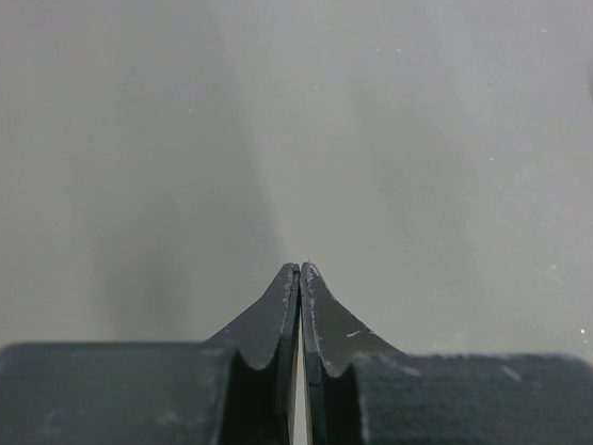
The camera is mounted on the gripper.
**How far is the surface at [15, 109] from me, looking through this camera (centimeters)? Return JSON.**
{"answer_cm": 26.1}

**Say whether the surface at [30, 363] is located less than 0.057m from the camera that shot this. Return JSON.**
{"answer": true}

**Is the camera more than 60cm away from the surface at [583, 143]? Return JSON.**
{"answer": false}

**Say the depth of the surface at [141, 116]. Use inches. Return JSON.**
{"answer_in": 10.5}

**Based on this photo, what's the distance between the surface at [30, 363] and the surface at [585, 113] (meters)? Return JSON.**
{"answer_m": 0.356}

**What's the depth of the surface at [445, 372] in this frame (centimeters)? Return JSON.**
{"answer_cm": 3.3}

